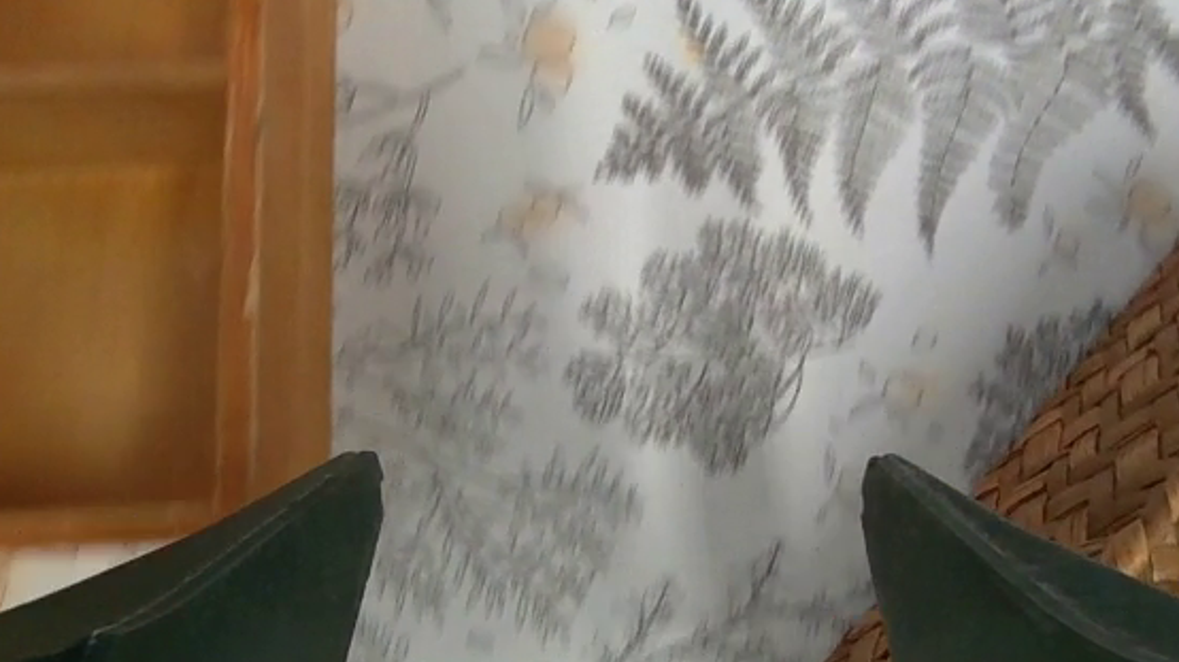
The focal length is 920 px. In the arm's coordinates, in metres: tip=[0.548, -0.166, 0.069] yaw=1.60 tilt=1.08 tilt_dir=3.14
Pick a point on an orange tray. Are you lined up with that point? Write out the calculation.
Orange tray: pixel (294, 154)
Where the gripper would land if it went straight down: (612, 492)
Error right in the picture ~ -0.066 m
Error up in the picture ~ 0.066 m
Picture right, in the arm's axes = (cos(yaw), sin(yaw)) = (cos(1.60), sin(1.60)) = (-0.029, 1.000)
Picture up, in the arm's axes = (-sin(yaw), cos(yaw)) = (-1.000, -0.029)
Move = error right * picture right + error up * picture up = -0.066 * (-0.029, 1.000) + 0.066 * (-1.000, -0.029) = (-0.064, -0.068) m
New position = tip + move = (0.548, -0.166) + (-0.064, -0.068) = (0.484, -0.234) m
Length of the move = sqrt((-0.064)**2 + (-0.068)**2) = 0.093 m
Lined up (within 0.02 m)? 0.093 >= 0.02, so no
